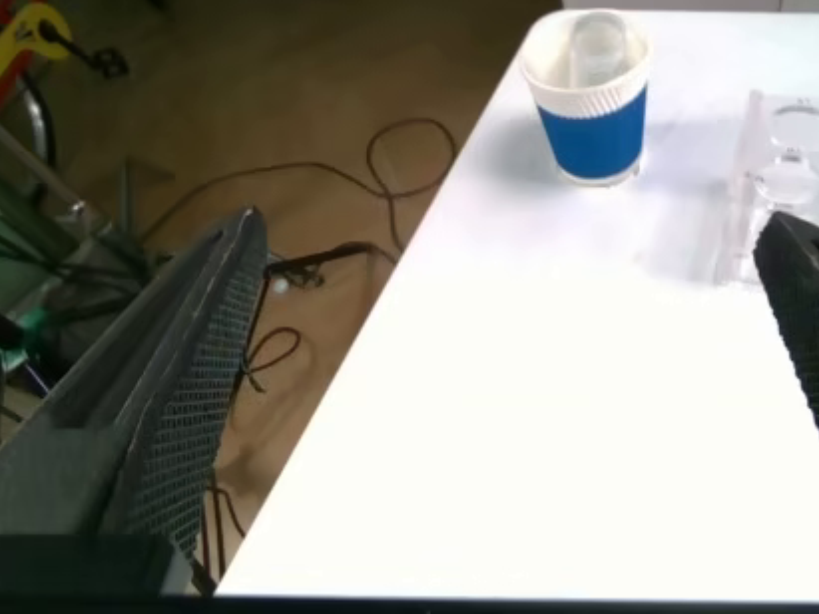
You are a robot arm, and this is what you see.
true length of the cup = 10.8 cm
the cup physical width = 6.5 cm
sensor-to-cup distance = 39.6 cm
